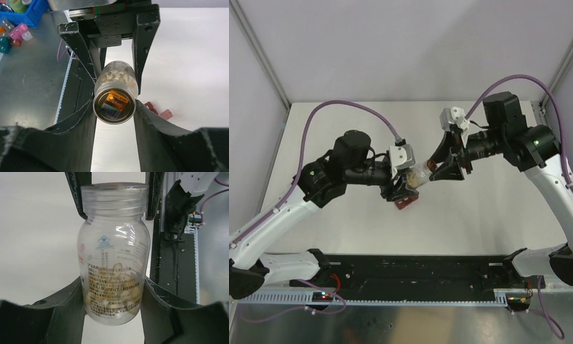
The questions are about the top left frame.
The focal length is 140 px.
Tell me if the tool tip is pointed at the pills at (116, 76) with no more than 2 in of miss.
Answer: yes
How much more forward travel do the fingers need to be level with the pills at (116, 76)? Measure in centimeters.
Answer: 1.8 cm
